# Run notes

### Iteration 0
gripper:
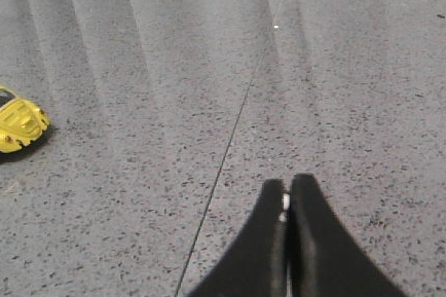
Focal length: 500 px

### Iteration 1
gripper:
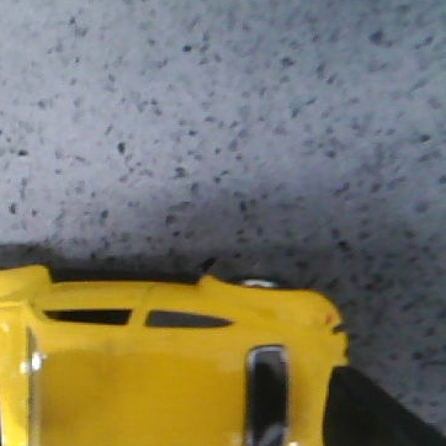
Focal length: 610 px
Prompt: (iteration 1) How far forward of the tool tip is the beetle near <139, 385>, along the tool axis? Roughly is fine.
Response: About 1 centimetre along the axis.

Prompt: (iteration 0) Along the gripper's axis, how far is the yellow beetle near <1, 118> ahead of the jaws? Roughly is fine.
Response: About 18 centimetres, forward only.

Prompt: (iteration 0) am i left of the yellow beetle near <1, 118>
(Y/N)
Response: N

